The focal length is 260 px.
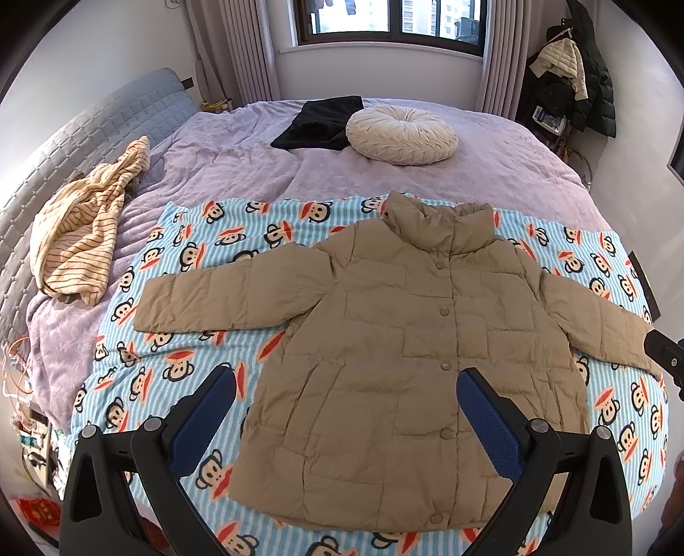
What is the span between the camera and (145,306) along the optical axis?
46.3cm

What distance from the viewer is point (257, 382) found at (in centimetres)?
40.4

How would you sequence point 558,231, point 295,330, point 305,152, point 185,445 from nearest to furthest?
point 185,445 < point 295,330 < point 558,231 < point 305,152

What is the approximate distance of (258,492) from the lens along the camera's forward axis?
0.268 m

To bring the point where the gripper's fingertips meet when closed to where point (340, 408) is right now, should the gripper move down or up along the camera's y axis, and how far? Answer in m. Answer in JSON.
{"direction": "down", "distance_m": 0.126}

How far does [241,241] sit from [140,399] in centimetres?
41.8

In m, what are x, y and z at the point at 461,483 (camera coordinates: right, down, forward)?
(0.153, 0.252, 0.253)

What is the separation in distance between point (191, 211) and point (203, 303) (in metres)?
0.323

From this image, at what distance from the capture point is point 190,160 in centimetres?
84.0

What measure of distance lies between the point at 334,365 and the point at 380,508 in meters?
0.222

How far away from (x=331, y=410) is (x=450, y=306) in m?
0.262

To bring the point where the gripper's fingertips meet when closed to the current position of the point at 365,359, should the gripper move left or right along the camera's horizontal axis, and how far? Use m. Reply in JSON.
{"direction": "right", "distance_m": 0.032}

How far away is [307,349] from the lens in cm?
41.4

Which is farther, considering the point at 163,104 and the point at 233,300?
the point at 163,104

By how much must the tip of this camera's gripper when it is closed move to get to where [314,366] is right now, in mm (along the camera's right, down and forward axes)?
(-45, 79, 260)

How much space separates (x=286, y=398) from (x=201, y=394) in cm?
29.9

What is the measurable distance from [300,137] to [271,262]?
24.57 inches

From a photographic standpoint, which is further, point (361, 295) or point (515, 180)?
point (515, 180)

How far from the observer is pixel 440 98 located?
55.64 inches

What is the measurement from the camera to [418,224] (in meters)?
0.488

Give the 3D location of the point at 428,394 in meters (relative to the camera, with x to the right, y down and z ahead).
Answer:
(0.119, 0.144, 0.338)

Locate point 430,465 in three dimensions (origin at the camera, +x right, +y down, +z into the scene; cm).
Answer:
(11.1, 22.6, 27.5)

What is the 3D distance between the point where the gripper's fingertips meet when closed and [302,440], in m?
0.257

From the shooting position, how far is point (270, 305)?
454 mm

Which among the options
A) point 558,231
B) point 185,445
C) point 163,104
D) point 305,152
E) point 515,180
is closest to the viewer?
point 185,445

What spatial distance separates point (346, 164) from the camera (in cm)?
74.7

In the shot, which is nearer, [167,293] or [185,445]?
[185,445]
